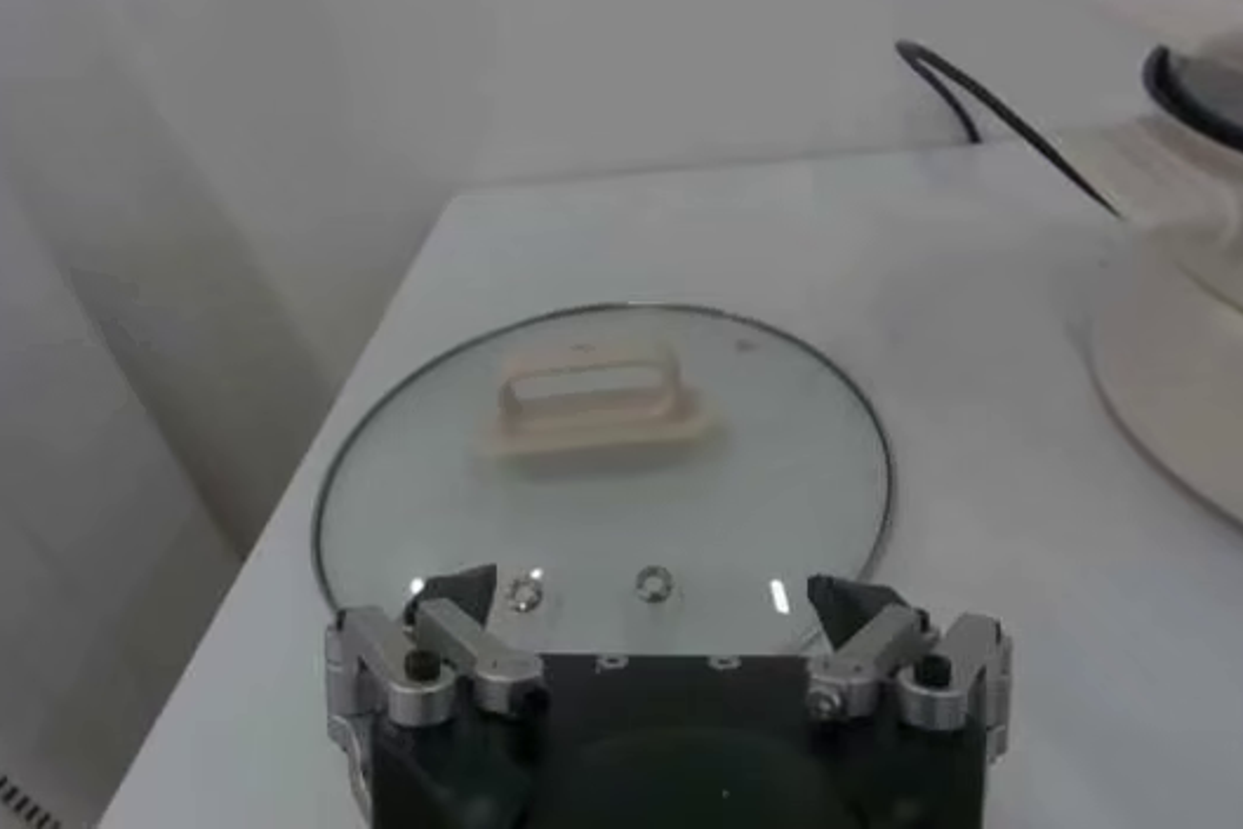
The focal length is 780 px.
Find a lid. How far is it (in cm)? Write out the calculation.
Location: (634, 451)
Opposite edges: (329, 473), (891, 483)
Size in pixels = sqrt((891 - 329)^2 + (483 - 473)^2) = 562 px
Actual size ≈ 28.1 cm
Distance = focal length * actual size / size in pixels = 780 * 28.1 / 562 = 39.0 cm
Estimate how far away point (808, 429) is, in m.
0.39
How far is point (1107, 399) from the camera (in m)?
0.39
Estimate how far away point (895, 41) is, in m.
0.61
